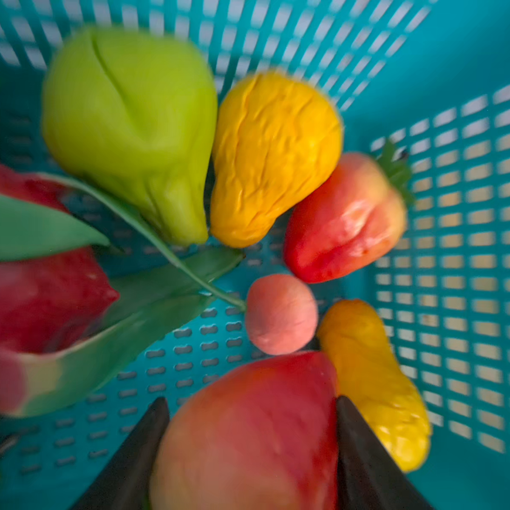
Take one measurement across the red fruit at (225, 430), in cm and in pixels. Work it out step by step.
True size: about 4.6 cm
Endpoints: (166, 430), (335, 430)
Apparent size = 335 - 166 = 169 px
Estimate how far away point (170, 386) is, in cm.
16.1
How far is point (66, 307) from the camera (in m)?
0.096
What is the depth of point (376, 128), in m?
0.184
